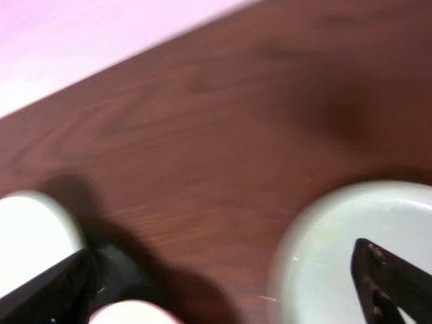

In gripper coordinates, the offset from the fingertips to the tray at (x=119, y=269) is 4 inches to the left, 7 inches down and 7 inches forward.
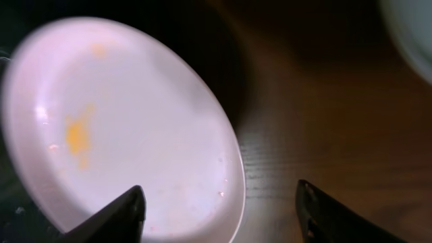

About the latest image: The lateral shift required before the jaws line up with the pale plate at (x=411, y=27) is 4 inches to the right.
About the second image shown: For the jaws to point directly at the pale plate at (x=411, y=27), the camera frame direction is up.
